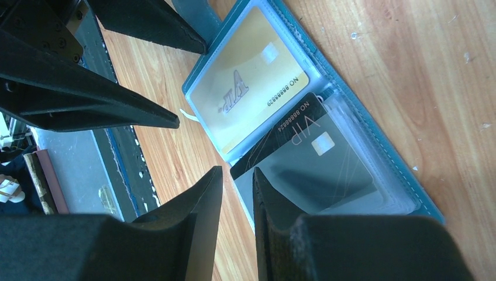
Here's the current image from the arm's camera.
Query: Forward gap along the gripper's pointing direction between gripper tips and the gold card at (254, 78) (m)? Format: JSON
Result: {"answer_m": 0.044}
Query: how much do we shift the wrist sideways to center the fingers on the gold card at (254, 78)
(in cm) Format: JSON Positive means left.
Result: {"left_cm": -1.1}
